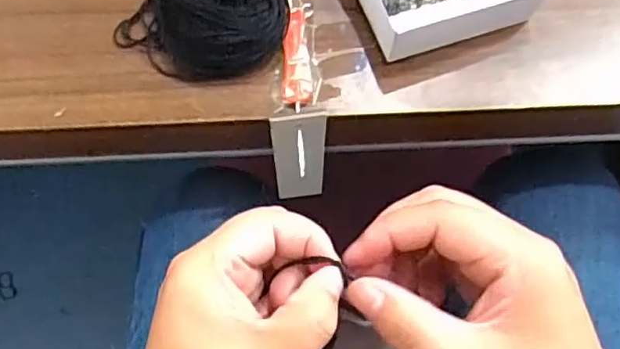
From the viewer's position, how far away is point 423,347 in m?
0.225

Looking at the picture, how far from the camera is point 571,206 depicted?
0.445m

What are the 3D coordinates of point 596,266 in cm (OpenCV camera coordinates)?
(20.2, 6.5, 43.0)

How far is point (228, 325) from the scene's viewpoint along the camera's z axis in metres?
0.226

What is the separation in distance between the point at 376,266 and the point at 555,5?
225mm

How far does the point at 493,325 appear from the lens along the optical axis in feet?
0.741

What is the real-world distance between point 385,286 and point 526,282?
5.2 centimetres

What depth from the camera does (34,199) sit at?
1064 millimetres

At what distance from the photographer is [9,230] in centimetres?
106.3

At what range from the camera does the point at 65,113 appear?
34.6 cm

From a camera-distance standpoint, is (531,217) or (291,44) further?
(531,217)

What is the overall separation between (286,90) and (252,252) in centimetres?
13.0

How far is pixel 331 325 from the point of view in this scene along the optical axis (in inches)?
8.97

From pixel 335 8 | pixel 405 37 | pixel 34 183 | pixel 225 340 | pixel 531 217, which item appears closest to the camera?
pixel 225 340

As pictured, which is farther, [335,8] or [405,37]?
[335,8]

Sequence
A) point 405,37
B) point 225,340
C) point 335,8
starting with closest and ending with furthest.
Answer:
point 225,340 < point 405,37 < point 335,8

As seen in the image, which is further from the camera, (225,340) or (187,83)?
(187,83)

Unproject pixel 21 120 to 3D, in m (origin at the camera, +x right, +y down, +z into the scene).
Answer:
(-0.169, -0.031, 0.344)

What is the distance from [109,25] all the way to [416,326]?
26.7 cm

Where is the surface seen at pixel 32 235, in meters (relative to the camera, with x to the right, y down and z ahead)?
(-0.503, 0.111, 1.062)

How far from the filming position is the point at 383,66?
0.356 m

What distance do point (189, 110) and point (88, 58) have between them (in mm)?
73

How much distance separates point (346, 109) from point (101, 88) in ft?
0.476
